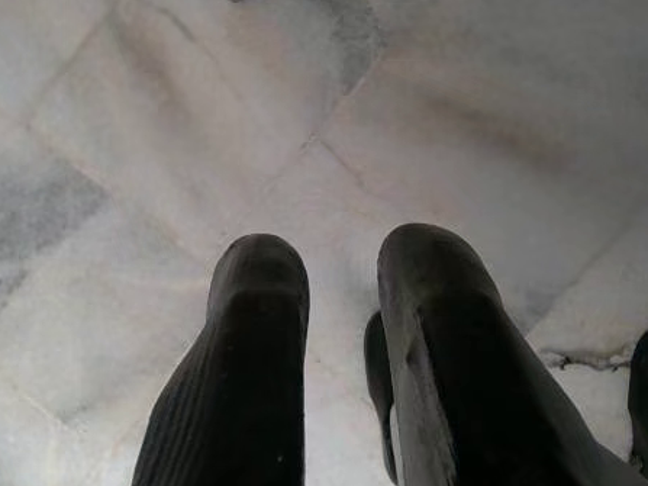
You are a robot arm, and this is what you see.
Query: How far is it from point x=528, y=83 over to point x=248, y=57 in inches?
Result: 12.7 inches.
Query: Distance from point x=406, y=248 to point x=570, y=126 in inches?
Result: 25.5 inches.
Query: How much distance separates the camera from point x=439, y=256 in inches?
Result: 3.4 inches.
